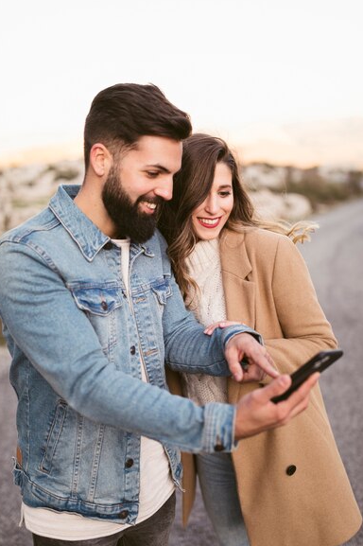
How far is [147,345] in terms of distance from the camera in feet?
6.43

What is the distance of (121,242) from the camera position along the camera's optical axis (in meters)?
1.99

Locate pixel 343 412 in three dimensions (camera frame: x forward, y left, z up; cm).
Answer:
(494, -152, -130)

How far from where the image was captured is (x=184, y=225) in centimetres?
246

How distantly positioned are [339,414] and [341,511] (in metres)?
2.76

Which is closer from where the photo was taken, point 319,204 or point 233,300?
point 233,300

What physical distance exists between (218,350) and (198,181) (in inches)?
33.9

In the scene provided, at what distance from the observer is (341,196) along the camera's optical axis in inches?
1274

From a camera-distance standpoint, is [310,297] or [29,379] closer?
[29,379]

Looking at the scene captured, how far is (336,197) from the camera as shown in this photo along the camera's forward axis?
32025mm

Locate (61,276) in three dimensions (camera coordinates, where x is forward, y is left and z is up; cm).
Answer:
(171, 39, -1)

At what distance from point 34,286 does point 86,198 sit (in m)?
0.45

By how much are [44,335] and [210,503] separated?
1.45 m

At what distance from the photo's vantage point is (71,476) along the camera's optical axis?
1818mm

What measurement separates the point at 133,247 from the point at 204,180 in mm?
623

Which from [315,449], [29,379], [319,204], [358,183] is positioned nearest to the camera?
[29,379]

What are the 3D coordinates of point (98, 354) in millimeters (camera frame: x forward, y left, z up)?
(1584, 248, -244)

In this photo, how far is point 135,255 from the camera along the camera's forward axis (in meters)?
2.01

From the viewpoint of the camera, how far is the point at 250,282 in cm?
227

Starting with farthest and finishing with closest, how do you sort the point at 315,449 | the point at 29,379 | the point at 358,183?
the point at 358,183
the point at 315,449
the point at 29,379

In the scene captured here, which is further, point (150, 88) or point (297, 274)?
point (297, 274)

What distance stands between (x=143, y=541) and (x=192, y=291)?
1061 mm

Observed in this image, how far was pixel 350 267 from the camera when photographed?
1125cm
